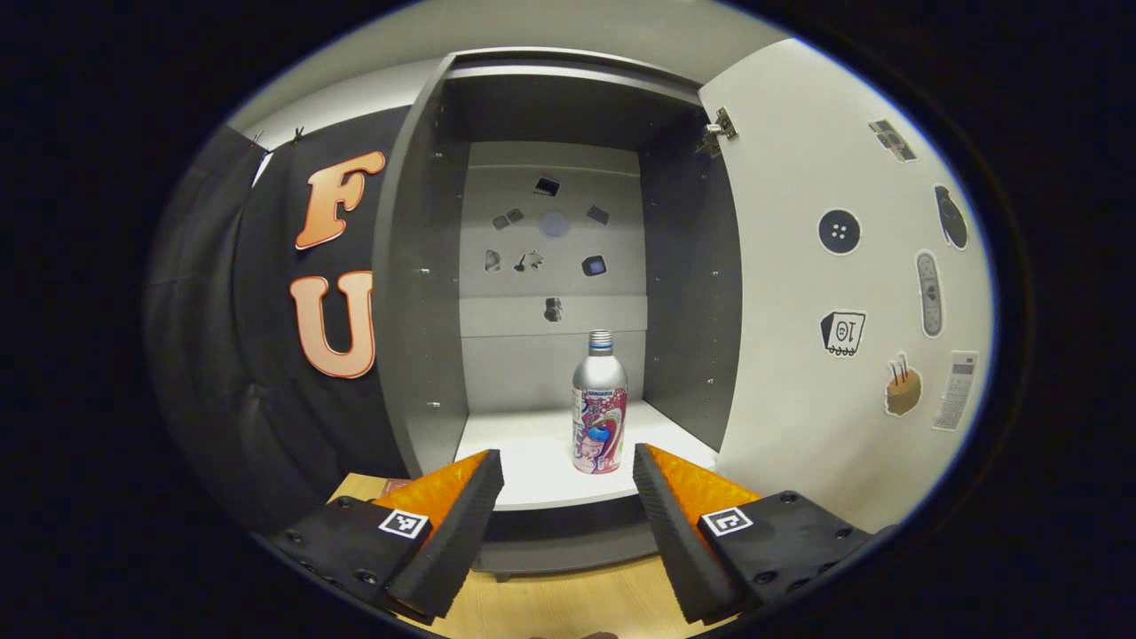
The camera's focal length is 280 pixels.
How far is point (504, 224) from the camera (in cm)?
50.2
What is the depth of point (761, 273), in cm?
25.4
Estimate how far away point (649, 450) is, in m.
0.14
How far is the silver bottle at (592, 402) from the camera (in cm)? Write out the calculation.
Actual size ~ 6.1 cm
Opposite edges: (573, 402), (626, 402)
Apparent size = 626 - 573 = 53 px
Distance from the camera = focal length * actual size / apparent size = 280 * 6.1 / 53 = 32.2 cm
